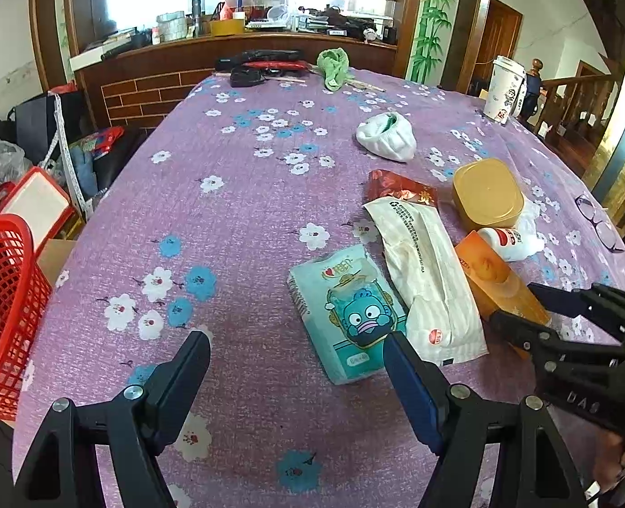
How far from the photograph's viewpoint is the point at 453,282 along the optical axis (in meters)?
0.157

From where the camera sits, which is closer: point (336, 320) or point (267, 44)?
point (336, 320)

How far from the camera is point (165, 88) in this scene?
0.735 meters

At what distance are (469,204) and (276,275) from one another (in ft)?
0.583

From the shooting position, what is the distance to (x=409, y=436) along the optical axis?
0.123 meters

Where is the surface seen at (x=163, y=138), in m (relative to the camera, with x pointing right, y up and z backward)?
(-0.189, 0.151, -0.299)

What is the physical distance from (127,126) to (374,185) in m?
1.017

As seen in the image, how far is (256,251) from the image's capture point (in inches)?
7.74

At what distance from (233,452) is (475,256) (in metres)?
0.203

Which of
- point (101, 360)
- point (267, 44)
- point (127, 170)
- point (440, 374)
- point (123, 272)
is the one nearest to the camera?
point (440, 374)

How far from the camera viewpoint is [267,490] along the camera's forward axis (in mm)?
99

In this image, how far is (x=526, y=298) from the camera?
6.44 inches

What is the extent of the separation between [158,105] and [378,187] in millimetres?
950

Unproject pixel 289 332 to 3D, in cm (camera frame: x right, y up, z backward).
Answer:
(-1.3, -4.6, -16.0)

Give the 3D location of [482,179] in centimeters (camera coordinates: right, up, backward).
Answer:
(15.8, 6.9, -21.6)

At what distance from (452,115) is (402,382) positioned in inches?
23.17

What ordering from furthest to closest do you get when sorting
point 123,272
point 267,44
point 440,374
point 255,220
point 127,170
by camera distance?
point 267,44 > point 127,170 > point 255,220 > point 123,272 > point 440,374

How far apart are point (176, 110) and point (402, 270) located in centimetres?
41.0

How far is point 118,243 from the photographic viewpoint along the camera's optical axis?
0.185 m

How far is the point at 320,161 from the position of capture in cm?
28.2

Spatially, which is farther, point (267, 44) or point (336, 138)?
point (267, 44)

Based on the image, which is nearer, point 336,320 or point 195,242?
point 336,320

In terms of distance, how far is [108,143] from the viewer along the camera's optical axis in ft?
2.291
